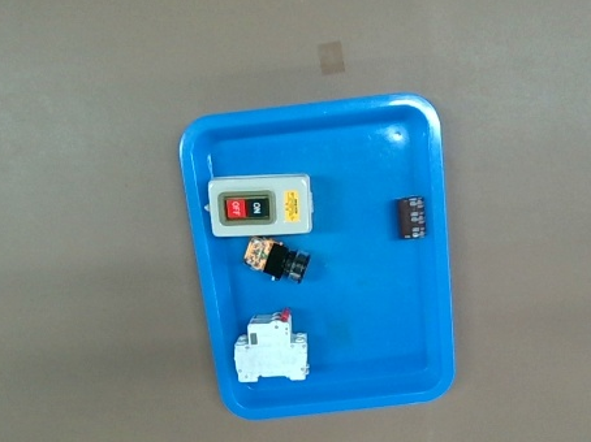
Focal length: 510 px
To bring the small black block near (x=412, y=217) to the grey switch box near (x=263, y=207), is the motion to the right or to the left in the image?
left
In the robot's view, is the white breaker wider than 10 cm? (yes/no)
no
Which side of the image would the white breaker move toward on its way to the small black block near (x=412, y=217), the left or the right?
right
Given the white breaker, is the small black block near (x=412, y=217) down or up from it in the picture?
up
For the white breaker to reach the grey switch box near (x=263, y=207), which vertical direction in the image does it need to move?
up
